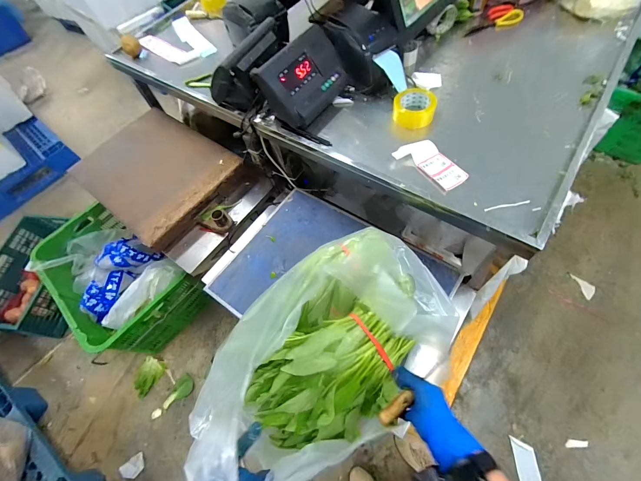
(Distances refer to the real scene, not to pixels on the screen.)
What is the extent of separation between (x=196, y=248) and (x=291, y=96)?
62.2 centimetres

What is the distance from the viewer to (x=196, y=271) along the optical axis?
3.352 ft

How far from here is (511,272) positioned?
3.137ft

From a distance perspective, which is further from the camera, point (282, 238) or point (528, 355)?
point (528, 355)

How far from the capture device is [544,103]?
0.80 metres

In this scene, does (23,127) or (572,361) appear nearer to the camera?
(572,361)

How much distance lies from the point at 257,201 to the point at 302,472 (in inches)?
36.78

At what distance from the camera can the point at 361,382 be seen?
22.91 inches

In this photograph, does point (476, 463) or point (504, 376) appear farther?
point (504, 376)

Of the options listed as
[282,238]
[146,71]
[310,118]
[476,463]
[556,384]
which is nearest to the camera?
[476,463]

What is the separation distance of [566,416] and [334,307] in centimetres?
117.9

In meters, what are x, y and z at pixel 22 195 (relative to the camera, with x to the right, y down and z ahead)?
(-1.847, -0.282, 1.824)

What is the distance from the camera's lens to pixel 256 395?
0.61 metres

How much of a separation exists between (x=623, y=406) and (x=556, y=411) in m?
0.27

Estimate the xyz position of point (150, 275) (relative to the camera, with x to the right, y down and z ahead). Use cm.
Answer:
(-66.9, 13.8, 115.8)

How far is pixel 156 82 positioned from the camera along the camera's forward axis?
104.4 cm

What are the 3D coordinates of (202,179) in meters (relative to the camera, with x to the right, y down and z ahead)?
(-0.429, -0.220, 1.067)

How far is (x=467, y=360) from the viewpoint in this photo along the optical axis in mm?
1262

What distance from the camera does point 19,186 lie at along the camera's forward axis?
181.2 cm

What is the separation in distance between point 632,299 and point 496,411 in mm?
862

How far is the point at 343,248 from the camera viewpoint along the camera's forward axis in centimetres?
68.3

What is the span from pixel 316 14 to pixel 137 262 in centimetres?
125.9

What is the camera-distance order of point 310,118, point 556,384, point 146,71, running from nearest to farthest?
1. point 310,118
2. point 146,71
3. point 556,384
